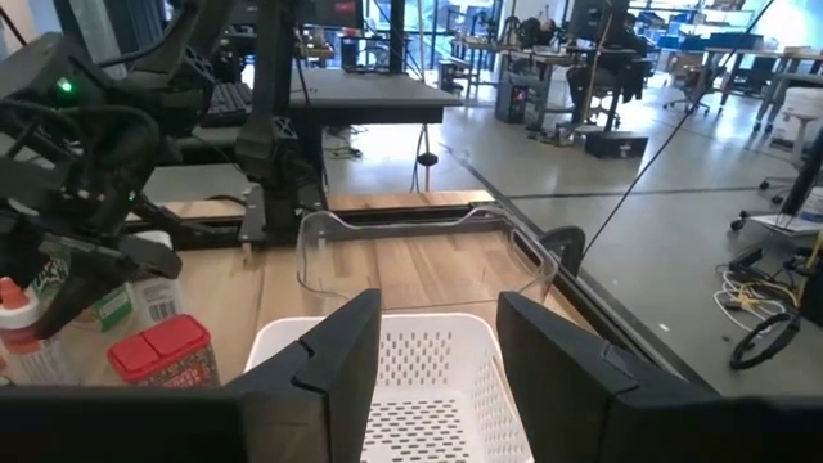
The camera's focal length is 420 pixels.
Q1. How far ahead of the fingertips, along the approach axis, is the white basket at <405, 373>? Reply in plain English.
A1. In the gripper's forward direction, the gap from the tips to the white basket at <405, 373> measures 22.4 centimeters.

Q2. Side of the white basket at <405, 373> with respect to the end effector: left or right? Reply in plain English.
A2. Compared with the jaws, the white basket at <405, 373> is off to the left.

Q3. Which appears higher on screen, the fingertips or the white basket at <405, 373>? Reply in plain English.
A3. The fingertips are higher in the image.

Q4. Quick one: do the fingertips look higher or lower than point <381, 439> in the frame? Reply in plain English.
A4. The fingertips are higher in the frame.

